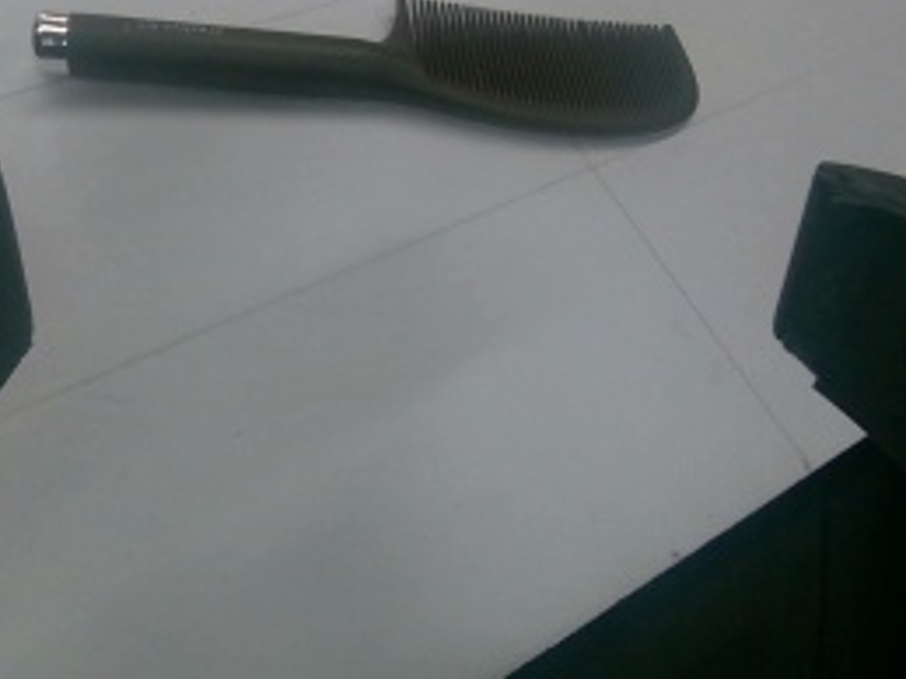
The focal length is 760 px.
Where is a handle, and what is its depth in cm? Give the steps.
Pixel: (113, 47)
Opposite edges: (213, 87), (218, 24)
Size in pixels = √((218 - 213)² + (87 - 24)²) = 63 px
Real size ≈ 1.9 cm
Depth = focal length · real size / size in pixels = 760 · 1.9 / 63 = 22.9 cm
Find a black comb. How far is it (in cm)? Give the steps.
Pixel: (547, 75)
Opposite edges: (38, 15), (699, 88)
Size in pixels = √((699 - 38)² + (88 - 15)²) = 665 px
Real size ≈ 21.8 cm
Depth = focal length · real size / size in pixels = 760 · 21.8 / 665 = 24.9 cm
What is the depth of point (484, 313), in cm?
21.7
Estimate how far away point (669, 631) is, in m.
0.185
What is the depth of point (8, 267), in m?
0.085
